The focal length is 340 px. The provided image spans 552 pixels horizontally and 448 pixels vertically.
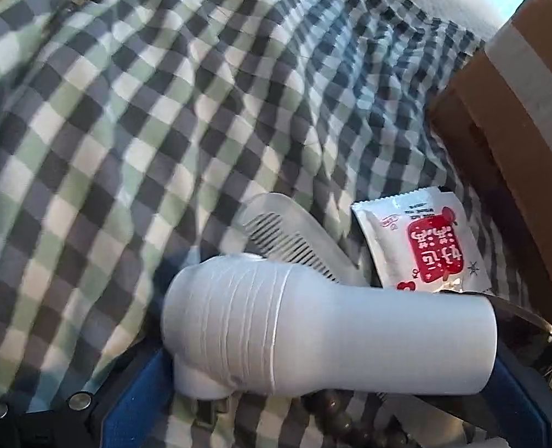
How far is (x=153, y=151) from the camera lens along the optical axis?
109mm

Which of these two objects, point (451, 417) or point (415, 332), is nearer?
point (415, 332)

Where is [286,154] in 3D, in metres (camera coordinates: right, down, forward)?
(0.004, -0.029, 0.139)

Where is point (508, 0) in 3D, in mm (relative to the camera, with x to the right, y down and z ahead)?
(1315, -1376, 1321)

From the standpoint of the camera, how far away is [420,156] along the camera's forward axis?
0.576ft

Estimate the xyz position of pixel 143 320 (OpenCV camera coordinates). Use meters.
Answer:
(-0.040, 0.028, 0.093)

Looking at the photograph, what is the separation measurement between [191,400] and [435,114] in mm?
242

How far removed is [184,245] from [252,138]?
0.052 m

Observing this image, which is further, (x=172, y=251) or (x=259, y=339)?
(x=172, y=251)

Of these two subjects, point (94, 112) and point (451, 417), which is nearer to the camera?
point (94, 112)

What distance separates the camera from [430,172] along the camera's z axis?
174 millimetres

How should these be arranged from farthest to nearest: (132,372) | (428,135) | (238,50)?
(428,135) → (238,50) → (132,372)

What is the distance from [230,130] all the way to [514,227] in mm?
189

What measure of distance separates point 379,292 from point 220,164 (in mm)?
74

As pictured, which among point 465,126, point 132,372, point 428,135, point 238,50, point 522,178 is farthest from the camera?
point 428,135

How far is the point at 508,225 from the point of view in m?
0.190

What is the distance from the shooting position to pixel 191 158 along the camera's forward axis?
0.117 m

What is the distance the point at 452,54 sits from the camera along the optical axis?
24.5 centimetres

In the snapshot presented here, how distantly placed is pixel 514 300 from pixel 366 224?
0.410ft

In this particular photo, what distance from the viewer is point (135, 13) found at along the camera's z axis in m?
0.116

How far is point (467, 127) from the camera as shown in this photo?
19.8 cm

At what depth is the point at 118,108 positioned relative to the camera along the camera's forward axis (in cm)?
10.3

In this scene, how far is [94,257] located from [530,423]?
123 millimetres
